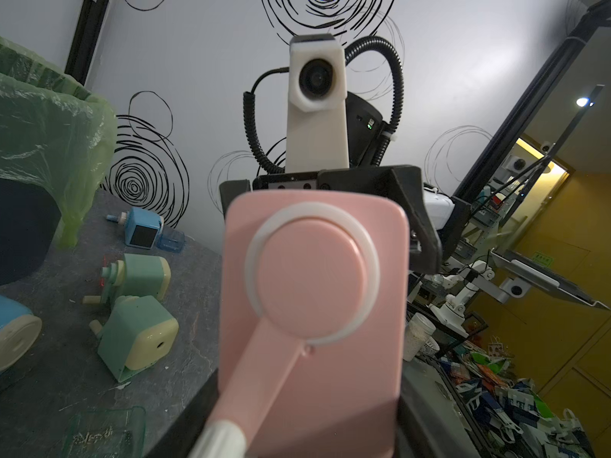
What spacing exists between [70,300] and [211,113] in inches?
19.59

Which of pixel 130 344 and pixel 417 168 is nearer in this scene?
pixel 417 168

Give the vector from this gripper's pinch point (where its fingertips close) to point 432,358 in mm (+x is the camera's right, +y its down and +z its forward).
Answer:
(422, 353, 756)

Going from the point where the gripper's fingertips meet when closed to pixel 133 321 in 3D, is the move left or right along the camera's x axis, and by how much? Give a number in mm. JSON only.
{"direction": "left", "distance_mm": 201}

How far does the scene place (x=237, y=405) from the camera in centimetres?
6.5

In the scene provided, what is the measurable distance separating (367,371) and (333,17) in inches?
29.56

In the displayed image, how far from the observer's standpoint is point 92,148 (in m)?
0.310

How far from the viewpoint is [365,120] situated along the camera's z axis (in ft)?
0.803

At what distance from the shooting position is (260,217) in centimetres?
7.4

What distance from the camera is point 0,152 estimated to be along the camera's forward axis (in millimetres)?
247

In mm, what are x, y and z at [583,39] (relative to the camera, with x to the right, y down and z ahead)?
(636, -407, 593)

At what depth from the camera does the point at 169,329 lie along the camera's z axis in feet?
1.042

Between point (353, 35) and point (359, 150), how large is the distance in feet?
1.738

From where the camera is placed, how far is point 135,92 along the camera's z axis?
66.7 centimetres

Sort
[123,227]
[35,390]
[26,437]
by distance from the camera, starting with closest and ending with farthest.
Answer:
[26,437] → [35,390] → [123,227]

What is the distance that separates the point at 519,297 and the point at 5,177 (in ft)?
3.221

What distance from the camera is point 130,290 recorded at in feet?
1.199

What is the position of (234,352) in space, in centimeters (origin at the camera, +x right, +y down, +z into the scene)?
(-2.1, 3.3, 7.4)

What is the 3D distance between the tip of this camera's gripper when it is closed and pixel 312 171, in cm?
12.7

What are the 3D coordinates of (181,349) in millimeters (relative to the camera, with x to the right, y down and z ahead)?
(-192, 174, 391)

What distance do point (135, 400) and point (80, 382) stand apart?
0.063 m

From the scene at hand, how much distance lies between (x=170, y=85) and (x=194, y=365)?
633 millimetres

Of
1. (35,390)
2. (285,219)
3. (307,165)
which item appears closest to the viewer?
(285,219)

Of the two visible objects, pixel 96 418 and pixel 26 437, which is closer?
pixel 26 437

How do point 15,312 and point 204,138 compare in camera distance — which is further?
point 204,138

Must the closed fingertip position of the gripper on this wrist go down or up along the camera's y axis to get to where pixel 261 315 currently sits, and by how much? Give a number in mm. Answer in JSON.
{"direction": "up", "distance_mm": 29}

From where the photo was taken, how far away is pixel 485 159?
0.670m
